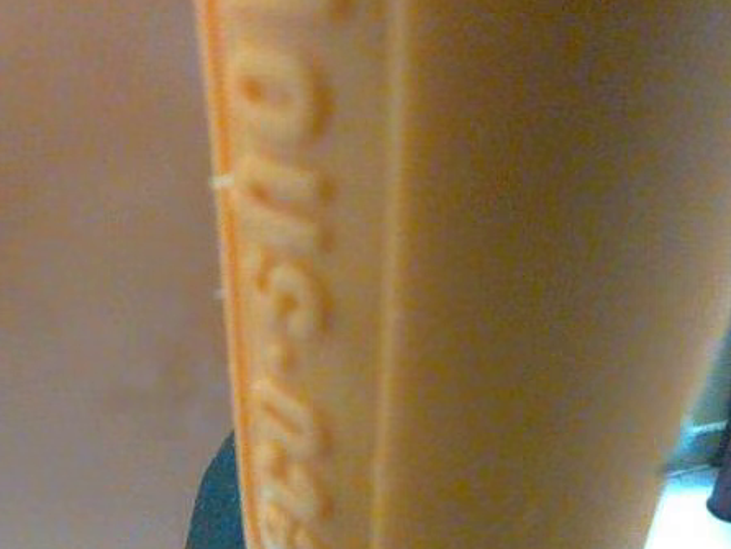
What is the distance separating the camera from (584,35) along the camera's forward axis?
46mm

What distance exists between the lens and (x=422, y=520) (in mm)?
62

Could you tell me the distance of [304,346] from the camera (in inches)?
2.38

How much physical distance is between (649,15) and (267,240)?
33 millimetres

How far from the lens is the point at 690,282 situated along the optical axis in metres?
0.06

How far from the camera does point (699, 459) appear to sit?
1.07m

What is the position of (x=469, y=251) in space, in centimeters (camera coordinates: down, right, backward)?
(-0.2, 0.8, -5.2)

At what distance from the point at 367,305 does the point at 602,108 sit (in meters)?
0.02

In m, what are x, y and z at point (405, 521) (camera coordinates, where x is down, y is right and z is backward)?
(0.023, 0.004, -0.063)

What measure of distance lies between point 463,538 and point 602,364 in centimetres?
2.1

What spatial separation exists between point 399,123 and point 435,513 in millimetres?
35

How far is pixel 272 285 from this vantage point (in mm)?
60

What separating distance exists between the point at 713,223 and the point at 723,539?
1140 mm

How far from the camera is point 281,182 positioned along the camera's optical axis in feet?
0.18

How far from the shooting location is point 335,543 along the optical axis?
0.219ft

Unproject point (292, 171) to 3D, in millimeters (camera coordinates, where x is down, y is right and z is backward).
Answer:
(-8, -6, -55)

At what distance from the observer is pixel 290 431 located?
0.07 m

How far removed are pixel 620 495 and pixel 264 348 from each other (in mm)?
35
